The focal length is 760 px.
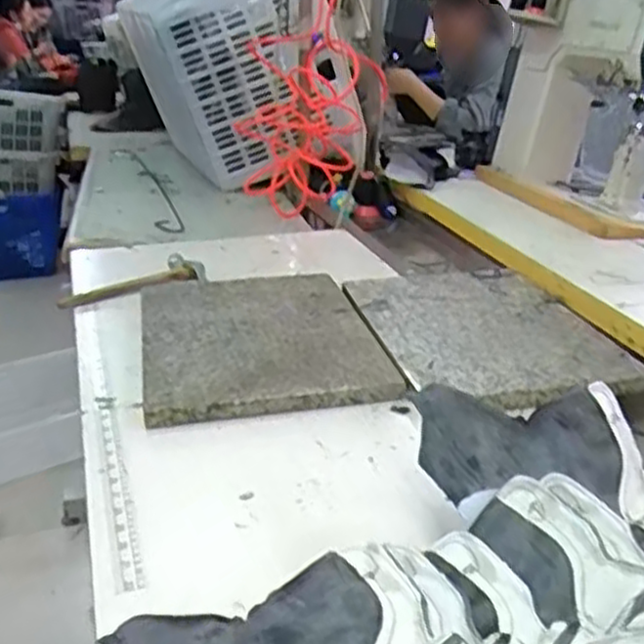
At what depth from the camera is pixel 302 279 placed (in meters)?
1.210

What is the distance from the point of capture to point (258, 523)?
0.687 m

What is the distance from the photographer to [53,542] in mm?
1700

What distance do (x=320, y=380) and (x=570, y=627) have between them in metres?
0.456

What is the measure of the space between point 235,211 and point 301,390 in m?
0.996

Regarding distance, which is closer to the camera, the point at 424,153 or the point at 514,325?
the point at 514,325

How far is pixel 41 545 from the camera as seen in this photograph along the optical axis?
1688 millimetres

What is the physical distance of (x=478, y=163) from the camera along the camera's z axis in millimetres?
1813

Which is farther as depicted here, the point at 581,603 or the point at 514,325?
the point at 514,325

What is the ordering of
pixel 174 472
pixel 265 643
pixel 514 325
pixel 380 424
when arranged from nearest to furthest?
pixel 265 643 < pixel 174 472 < pixel 380 424 < pixel 514 325

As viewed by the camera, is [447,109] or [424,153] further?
[447,109]

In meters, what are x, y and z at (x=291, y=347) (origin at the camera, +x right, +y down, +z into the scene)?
(-0.038, 0.032, 0.965)

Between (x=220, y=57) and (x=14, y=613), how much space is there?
1.247 meters

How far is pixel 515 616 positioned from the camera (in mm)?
482

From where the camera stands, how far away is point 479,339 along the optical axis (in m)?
0.971

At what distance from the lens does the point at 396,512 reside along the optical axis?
0.693 m

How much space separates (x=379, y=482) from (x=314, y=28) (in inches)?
49.34

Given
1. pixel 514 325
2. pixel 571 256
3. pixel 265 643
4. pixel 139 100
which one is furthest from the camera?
pixel 139 100

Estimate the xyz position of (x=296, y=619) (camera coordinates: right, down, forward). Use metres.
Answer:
(-0.015, 0.182, 0.474)

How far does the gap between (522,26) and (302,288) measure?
0.931 metres

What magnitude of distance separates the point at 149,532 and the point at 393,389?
329mm

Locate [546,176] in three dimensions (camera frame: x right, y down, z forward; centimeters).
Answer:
(51.1, -33.1, 169.1)

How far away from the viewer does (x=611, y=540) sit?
535 mm
